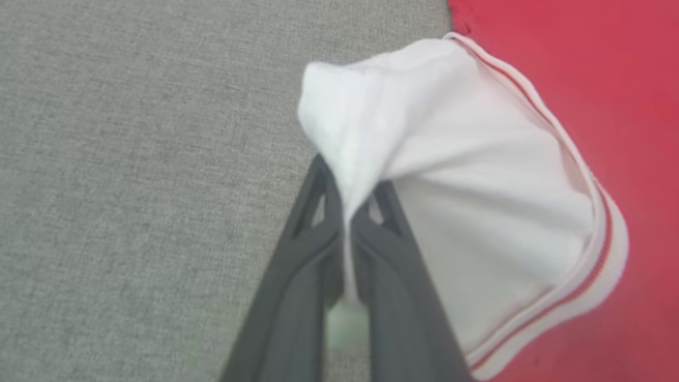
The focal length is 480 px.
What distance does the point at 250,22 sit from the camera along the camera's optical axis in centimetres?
23.9

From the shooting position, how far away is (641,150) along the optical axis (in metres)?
0.234

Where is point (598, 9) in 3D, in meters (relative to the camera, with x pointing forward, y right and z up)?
(0.288, 0.170, 0.119)

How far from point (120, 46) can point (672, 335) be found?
27.5 cm

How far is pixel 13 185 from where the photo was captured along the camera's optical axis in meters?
0.188

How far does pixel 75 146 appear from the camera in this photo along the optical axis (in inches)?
7.78

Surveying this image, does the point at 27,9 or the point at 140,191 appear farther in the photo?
the point at 27,9

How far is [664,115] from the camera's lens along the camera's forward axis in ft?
0.826

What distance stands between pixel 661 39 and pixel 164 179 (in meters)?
0.305

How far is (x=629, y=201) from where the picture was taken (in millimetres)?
214

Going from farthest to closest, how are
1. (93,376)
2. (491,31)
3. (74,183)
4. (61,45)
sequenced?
1. (491,31)
2. (61,45)
3. (74,183)
4. (93,376)

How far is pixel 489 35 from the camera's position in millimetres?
254

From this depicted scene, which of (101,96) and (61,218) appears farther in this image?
(101,96)

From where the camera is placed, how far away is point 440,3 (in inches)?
10.52

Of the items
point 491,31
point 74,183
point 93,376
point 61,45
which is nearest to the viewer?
point 93,376

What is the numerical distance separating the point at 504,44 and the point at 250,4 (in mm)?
141

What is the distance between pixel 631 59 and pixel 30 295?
1.052 ft

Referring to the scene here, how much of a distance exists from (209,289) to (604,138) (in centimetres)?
19.9

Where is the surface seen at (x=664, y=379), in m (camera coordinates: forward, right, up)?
(0.187, 0.128, -0.075)

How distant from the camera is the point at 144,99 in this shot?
211 mm

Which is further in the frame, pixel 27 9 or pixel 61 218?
pixel 27 9

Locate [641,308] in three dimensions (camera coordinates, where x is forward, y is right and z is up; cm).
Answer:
(19.3, 12.4, -4.9)
